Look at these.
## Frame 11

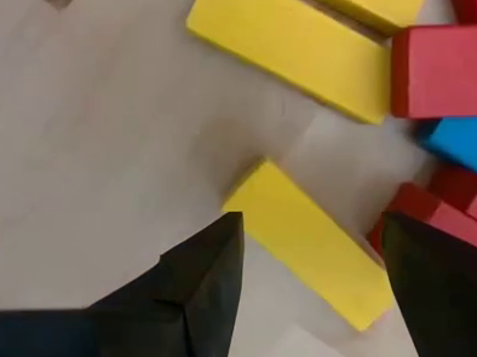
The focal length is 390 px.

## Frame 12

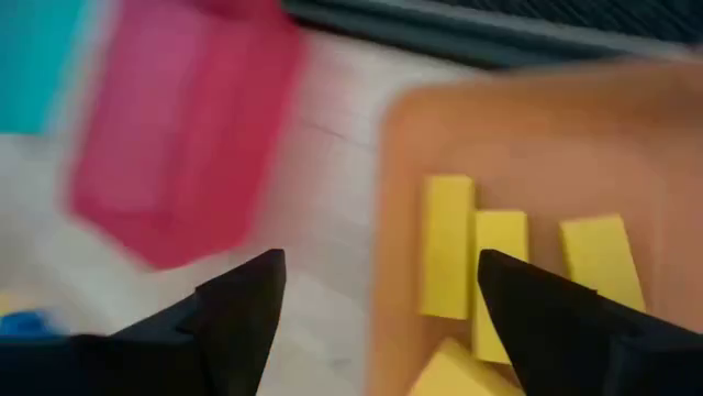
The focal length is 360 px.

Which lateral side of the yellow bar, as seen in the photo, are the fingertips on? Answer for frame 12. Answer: Left.
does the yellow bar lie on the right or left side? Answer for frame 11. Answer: Right.
